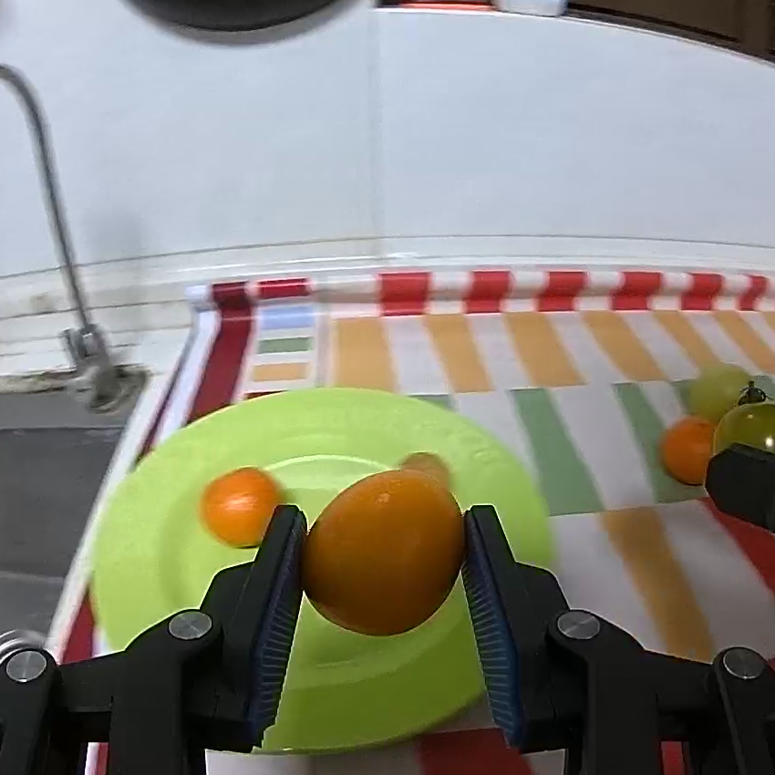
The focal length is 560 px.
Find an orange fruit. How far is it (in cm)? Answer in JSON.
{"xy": [387, 546], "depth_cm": 10.5}
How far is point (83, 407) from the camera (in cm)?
39.3
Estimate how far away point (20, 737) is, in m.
0.050
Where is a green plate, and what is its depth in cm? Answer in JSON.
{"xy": [351, 690], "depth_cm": 19.4}
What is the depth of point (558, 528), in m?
0.275
